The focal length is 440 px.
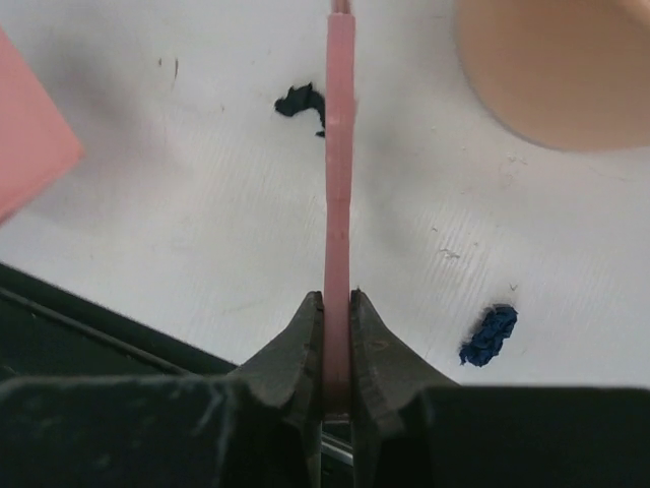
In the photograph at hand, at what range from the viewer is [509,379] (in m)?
0.369

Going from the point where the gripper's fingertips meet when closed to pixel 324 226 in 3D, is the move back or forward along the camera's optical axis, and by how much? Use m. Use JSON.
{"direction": "forward", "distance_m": 0.237}

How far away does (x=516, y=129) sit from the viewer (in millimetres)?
347

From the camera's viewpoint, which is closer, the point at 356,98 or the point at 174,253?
the point at 356,98

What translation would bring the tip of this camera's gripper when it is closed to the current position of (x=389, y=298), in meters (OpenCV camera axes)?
(0.052, 0.029, 0.232)

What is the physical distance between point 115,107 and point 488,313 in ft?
1.251

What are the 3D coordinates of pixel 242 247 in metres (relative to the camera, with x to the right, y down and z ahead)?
(-0.075, 0.003, 0.400)

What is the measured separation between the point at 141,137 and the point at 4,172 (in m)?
0.127

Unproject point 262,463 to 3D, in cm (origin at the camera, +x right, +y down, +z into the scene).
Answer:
(-0.6, 2.0, 4.0)

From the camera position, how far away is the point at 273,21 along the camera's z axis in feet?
1.254

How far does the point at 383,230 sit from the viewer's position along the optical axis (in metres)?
0.379

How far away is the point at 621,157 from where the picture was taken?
345mm

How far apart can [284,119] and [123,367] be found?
0.284 m

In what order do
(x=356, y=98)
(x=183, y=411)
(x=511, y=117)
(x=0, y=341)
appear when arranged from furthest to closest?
(x=0, y=341)
(x=356, y=98)
(x=511, y=117)
(x=183, y=411)

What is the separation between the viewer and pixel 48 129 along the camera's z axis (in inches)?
11.33

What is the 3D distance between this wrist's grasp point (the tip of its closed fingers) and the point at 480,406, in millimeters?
118

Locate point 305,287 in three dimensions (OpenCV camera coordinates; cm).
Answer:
(-1.8, 3.8, 39.3)

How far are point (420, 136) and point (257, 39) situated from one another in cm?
16.6

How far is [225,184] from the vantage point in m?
0.399

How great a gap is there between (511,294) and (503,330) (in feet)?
0.105

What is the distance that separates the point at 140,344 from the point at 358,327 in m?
0.384

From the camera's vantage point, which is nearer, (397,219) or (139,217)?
(397,219)

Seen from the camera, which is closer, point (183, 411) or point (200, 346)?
point (183, 411)

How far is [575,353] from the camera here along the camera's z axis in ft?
1.179

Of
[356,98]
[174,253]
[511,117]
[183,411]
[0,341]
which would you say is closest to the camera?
[183,411]

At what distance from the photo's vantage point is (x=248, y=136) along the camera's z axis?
15.45 inches

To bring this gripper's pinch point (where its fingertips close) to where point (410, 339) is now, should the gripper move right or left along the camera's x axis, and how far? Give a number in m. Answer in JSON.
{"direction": "right", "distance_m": 0.071}
